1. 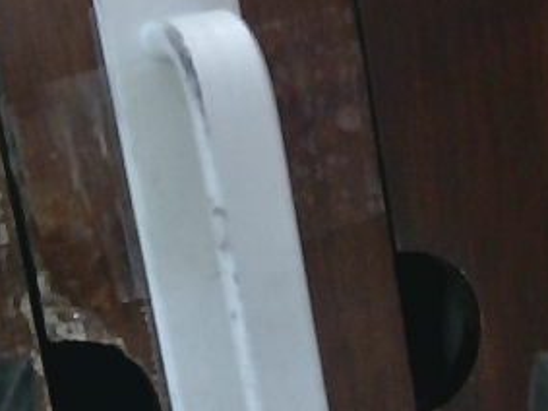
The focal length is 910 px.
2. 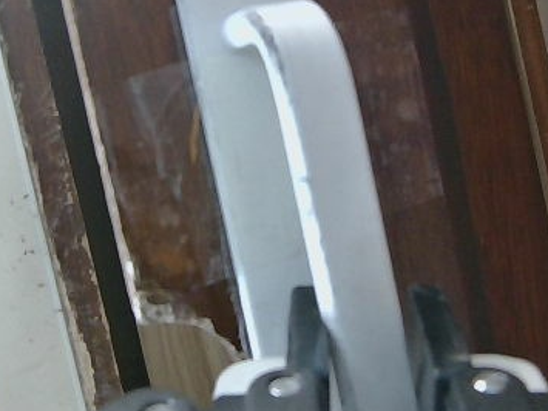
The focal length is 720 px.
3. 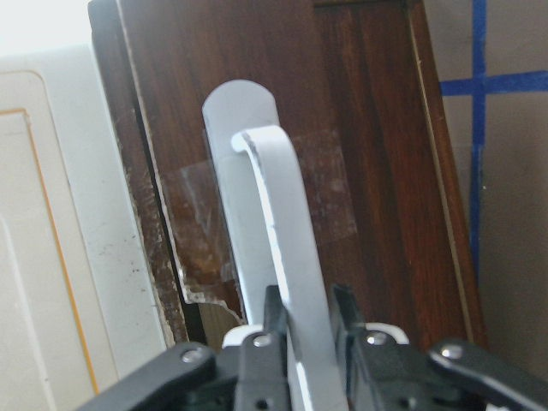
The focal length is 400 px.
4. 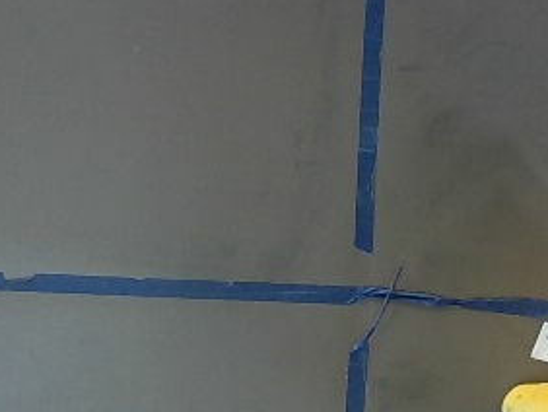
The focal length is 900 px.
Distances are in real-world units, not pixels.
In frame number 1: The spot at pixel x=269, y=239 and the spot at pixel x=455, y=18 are 0.081 m apart.
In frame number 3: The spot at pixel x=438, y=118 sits 0.267 m from the camera.
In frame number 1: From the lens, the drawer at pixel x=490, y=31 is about 0.211 m away.
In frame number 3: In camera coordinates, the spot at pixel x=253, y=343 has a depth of 0.108 m.
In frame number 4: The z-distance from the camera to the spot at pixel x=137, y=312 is 0.478 m.
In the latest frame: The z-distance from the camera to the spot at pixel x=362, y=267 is 0.475 m.
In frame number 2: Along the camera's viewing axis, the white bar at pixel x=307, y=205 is 0.130 m out.
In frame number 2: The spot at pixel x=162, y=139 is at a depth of 0.163 m.
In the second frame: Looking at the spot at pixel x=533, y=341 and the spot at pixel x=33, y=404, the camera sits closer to the spot at pixel x=33, y=404.
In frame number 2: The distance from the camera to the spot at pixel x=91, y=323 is 0.245 m.
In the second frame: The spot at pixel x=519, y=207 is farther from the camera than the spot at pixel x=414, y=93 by 0.113 m.
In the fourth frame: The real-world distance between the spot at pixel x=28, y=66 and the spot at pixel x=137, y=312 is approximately 0.138 m.
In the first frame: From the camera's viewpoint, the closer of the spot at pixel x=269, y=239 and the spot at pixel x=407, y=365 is the spot at pixel x=269, y=239.
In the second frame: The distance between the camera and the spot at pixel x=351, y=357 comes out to 0.133 m.
